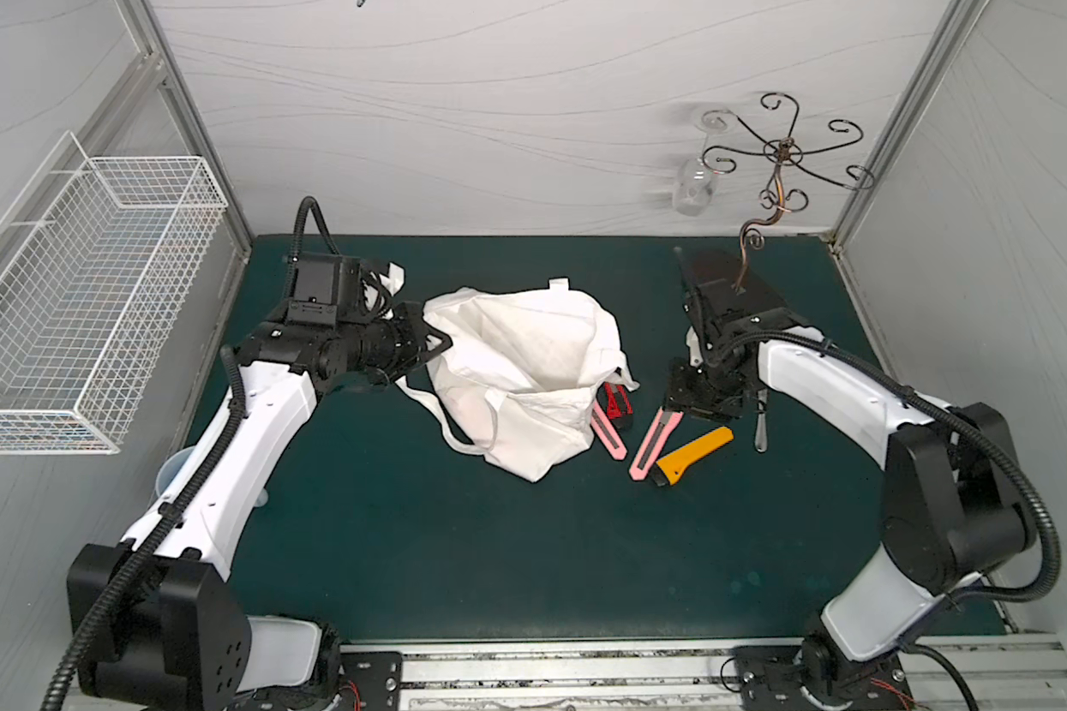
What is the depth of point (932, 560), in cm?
47.8
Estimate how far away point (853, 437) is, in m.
0.56
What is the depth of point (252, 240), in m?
1.26
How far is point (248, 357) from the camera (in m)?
0.56
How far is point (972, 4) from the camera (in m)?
0.89
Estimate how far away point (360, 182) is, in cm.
116.4
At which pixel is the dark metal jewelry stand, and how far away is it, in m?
(779, 147), 0.908 m
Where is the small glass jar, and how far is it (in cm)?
(698, 179), 100.6 cm
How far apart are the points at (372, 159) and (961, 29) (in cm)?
95.0
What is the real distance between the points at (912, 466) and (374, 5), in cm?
71.9
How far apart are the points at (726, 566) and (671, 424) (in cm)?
21.3
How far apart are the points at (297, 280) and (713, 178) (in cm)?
68.8
